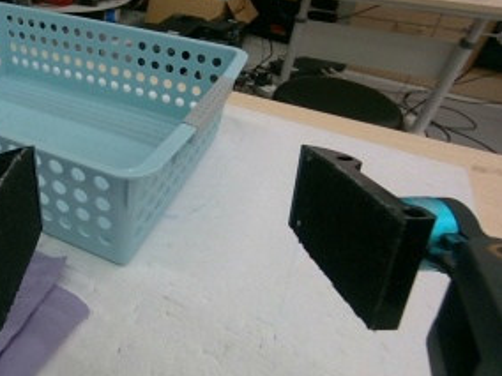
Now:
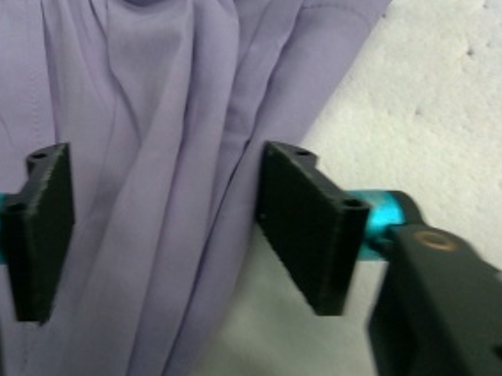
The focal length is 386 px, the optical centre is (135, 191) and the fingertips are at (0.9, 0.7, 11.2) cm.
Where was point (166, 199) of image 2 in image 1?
out of view
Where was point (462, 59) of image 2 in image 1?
[113, 354]
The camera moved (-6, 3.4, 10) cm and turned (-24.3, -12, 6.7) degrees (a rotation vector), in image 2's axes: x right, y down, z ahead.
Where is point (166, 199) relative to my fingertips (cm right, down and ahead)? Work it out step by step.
In image 1: out of view, so can't triangulate
Depth ≈ 9.1 cm
Right of the camera = (x - centre x) × depth / focal length = (166 - 135) × 9.1 / 386 = 0.7 cm
Down from the camera = (y - centre y) × depth / focal length = (199 - 191) × 9.1 / 386 = 0.2 cm
Offset = (right, down, depth) - fingertips = (0.7, 0.2, 9.1) - (0.9, 0.7, 11.2) = (-0.2, -0.5, -2.1) cm
Between the fingers? maybe
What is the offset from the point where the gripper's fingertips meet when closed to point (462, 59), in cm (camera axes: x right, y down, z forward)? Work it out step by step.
In image 1: (113, 354)
Lens distortion: small
With the camera's turn undone = (113, 354) rotated by (24.3, 12, -6.7) degrees = (203, 179)
Disparity in x = 203 - 462 = -259 px
Pixels from centre = 203 - 135 = 68 px
Depth = (focal length × move right - pixels from centre × move ahead) / disparity = (386 × (-6) - 68 × 10) / (-259) = (-2316 - 680) / (-259) = -2996 / (-259) = 11.6 cm
Right of the camera = (x - centre x) × depth / focal length = (462 - 135) × 11.6 / 386 = 9.8 cm
Down from the camera = (y - centre y) × depth / focal length = (59 - 191) × 11.6 / 386 = -4.0 cm
Offset = (right, down, depth) - fingertips = (9.8, -4.0, 11.6) - (0.9, 0.7, 11.2) = (8.9, -4.7, 0.4) cm
Between the fingers? no
